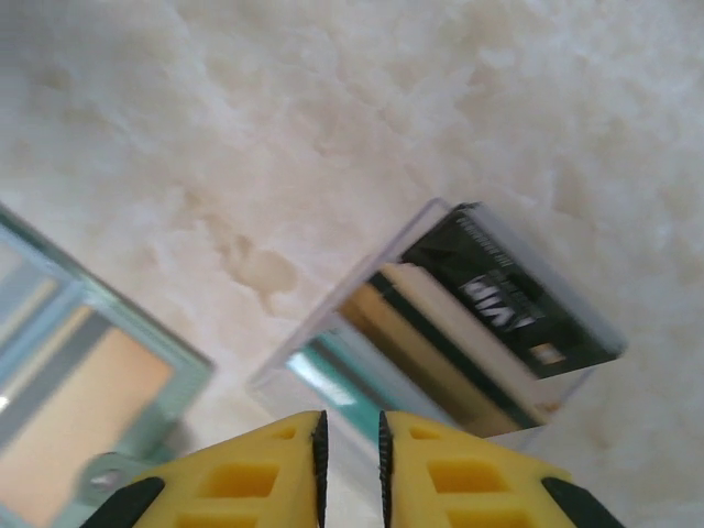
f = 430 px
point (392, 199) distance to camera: 25 cm
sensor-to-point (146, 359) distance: 21 cm
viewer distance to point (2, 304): 20 cm
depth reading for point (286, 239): 23 cm
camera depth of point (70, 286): 21 cm
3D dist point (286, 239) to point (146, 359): 9 cm
